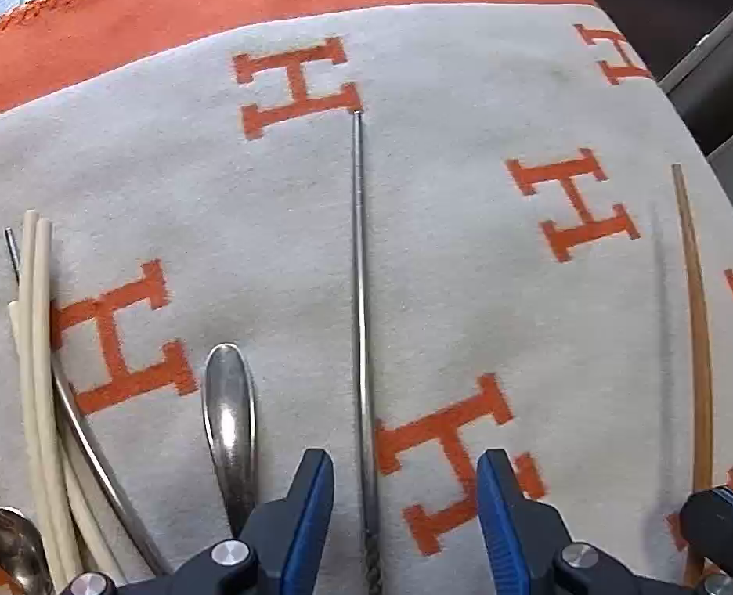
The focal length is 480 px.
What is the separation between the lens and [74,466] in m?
0.122

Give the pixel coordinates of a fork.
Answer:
[232, 416]

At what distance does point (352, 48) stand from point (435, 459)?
6.41 inches

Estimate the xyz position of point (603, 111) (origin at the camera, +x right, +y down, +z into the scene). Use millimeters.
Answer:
(108, -89, 193)

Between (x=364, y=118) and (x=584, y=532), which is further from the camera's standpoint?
(x=364, y=118)

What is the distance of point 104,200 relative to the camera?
0.149 metres

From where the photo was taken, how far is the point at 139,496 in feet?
0.400

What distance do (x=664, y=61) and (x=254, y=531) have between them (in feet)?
2.080

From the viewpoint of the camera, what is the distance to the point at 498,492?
0.097 meters

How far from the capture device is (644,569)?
13.1cm

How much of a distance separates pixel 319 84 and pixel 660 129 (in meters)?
0.164

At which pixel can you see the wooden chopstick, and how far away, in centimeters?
(698,346), 15.3 centimeters

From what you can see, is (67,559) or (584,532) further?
(584,532)

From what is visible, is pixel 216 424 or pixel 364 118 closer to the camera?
pixel 216 424

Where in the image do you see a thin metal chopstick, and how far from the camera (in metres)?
[359,322], 0.146 metres

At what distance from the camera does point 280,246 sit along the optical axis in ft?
0.498

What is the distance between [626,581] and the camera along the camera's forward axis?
0.206ft

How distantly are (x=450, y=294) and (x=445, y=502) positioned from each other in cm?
6.6

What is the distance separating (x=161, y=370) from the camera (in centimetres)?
13.5

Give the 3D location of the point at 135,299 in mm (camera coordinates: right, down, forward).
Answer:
(-73, -1, 140)
